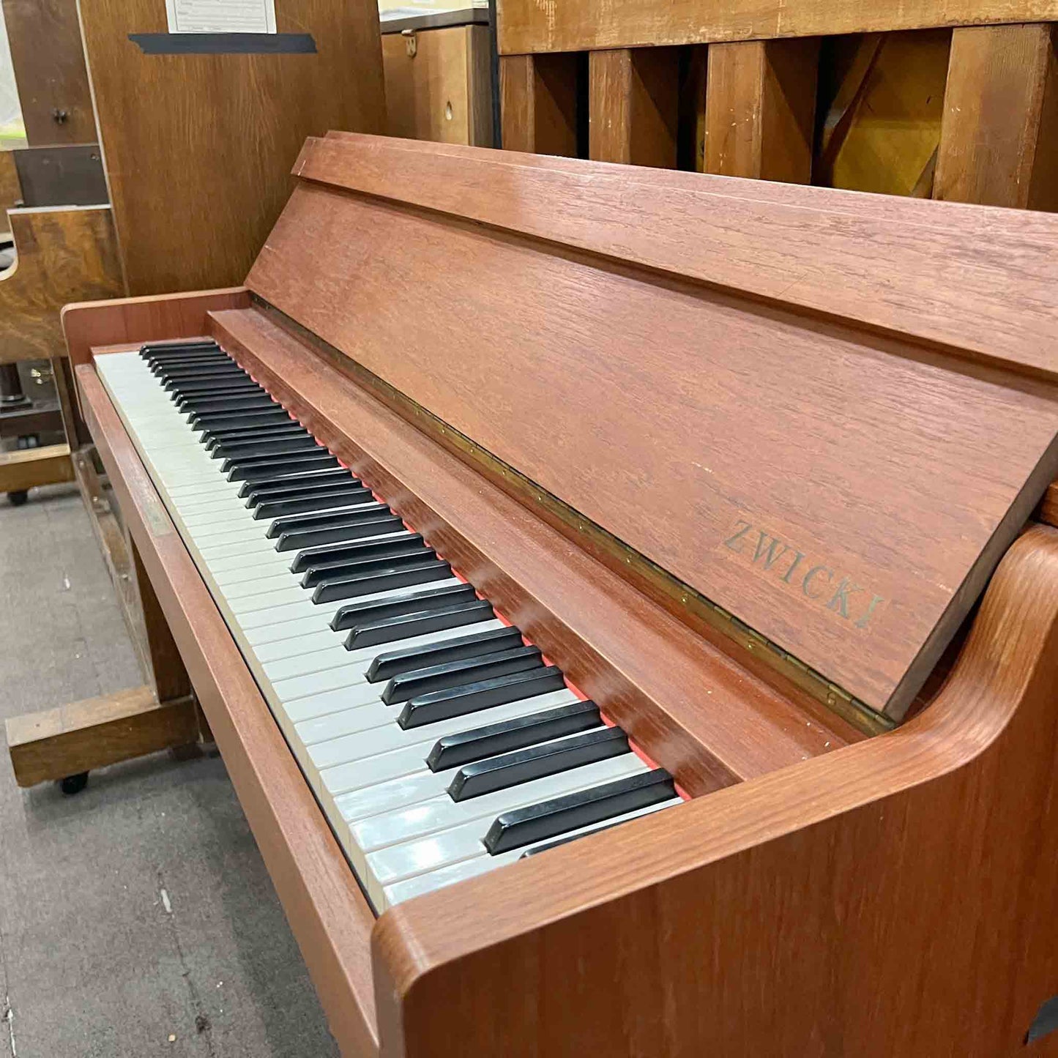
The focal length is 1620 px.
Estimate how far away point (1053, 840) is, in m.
0.710
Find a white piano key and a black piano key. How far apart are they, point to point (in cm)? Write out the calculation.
White piano key: pixel (460, 867), depth ≈ 70.7 cm
Black piano key: pixel (578, 810), depth ≈ 72.9 cm
Offset in the image plane ≈ 5.6 cm
Depth offset = 72.9 - 70.7 = 2.2 cm
Straight-line distance = √(offset in the image plane² + depth offset²) = √(5.6² + 2.2²) = 6.0 cm
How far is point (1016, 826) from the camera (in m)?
0.693
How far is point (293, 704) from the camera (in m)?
0.819
